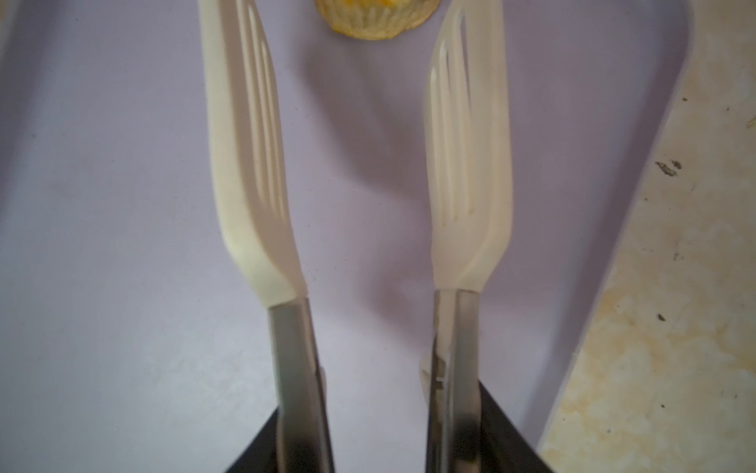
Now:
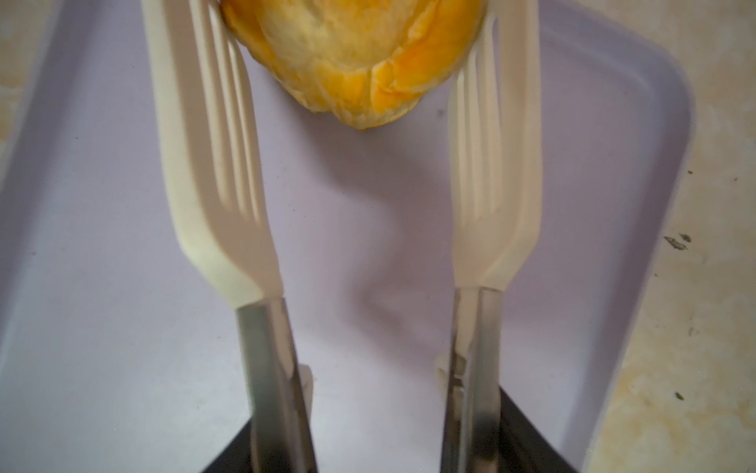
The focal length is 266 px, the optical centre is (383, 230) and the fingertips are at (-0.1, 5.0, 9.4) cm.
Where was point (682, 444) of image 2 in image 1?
[662, 363]
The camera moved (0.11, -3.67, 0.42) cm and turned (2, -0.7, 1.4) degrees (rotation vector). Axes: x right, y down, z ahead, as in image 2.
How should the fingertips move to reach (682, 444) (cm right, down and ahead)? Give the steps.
Same point in image 1: (662, 363)
Lens distortion: small
Corrected for the turn = (662, 363) rotated by (-2, 0.7, -1.4) degrees = (677, 370)
Disparity in y = 370 - 444 = -74 px
Pixels from centre = 370 - 230 = 140 px
Depth = (focal length * move down - pixels from centre * move ahead) / disparity = (266 * (-3.67) - 140 * 0.42) / (-74) = (-976.22 - 58.8) / (-74) = -1035.02 / (-74) = 14.0 cm
Right of the camera ~ 15.9 cm
Down from the camera ~ 10.6 cm
Offset = (right, down, depth) - fingertips = (15.9, 10.6, 14.0) - (-0.1, 5.0, 9.4) = (16.0, 5.6, 4.6) cm
Would the fingertips close on that exact spot? no
